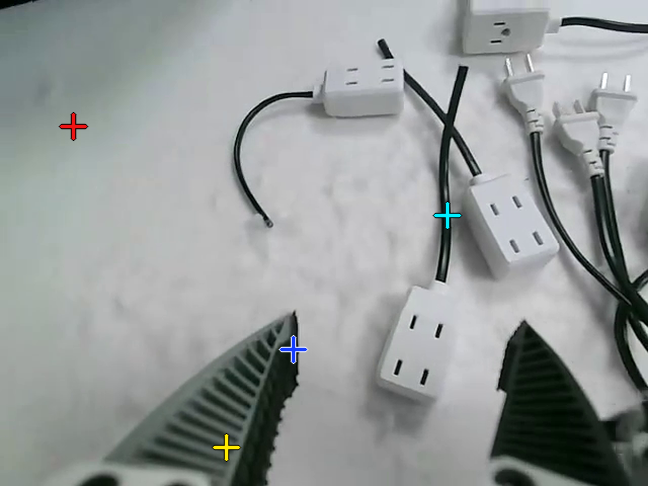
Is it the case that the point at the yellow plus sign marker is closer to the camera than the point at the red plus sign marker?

Yes

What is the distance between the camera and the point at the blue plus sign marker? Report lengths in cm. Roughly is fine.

The depth at the point at the blue plus sign marker is 12 centimetres.

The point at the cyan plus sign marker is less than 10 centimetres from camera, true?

No

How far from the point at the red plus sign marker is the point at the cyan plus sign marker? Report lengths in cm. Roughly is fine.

A straight line from the point at the cyan plus sign marker to the point at the red plus sign marker would be 22 centimetres long.

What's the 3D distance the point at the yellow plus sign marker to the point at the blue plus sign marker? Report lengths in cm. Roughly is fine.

A string stretched from the point at the yellow plus sign marker to the point at the blue plus sign marker would measure 4 centimetres.

